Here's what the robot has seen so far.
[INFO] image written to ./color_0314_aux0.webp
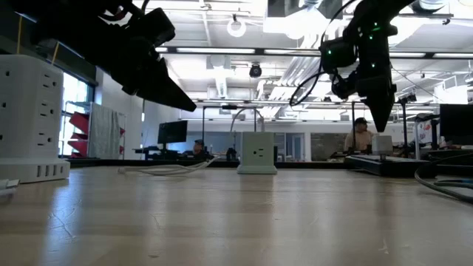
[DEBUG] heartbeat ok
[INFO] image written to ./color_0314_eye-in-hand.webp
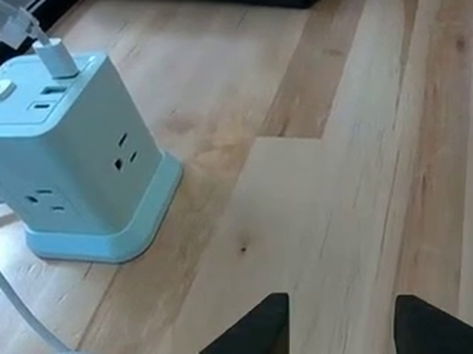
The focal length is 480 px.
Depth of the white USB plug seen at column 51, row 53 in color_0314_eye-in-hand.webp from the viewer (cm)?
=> 22.3 cm
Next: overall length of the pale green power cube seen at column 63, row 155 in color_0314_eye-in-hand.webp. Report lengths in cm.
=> 11.8 cm
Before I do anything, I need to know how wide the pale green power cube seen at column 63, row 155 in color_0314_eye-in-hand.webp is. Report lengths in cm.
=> 8.4 cm
